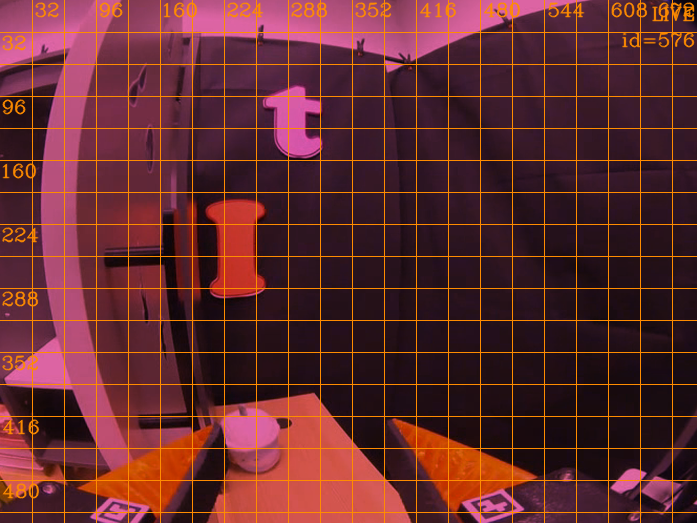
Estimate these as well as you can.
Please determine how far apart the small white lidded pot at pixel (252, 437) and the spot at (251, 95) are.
20.3 inches
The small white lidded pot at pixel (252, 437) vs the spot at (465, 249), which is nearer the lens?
the small white lidded pot at pixel (252, 437)
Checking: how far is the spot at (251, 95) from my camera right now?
17.5 inches
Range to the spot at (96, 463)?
6.9 inches
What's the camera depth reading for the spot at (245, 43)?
16.9 inches
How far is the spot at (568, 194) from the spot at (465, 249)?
7.2 inches
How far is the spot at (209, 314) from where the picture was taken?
17.6 inches
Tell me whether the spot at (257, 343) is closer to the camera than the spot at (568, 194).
no
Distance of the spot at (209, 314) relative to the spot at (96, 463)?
11.6 inches
